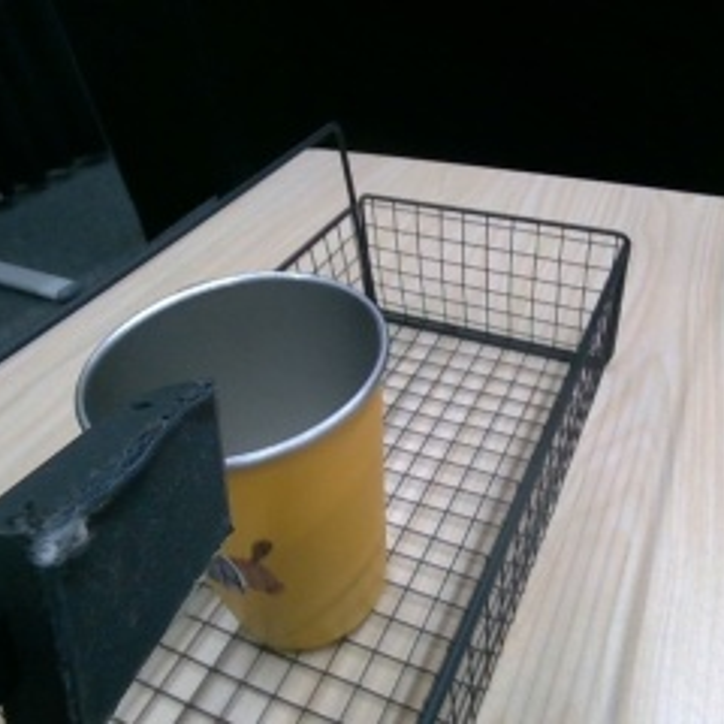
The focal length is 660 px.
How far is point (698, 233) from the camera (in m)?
0.462
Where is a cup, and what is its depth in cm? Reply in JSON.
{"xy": [279, 454], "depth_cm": 15.3}
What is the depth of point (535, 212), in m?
0.497
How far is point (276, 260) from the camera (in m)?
0.456
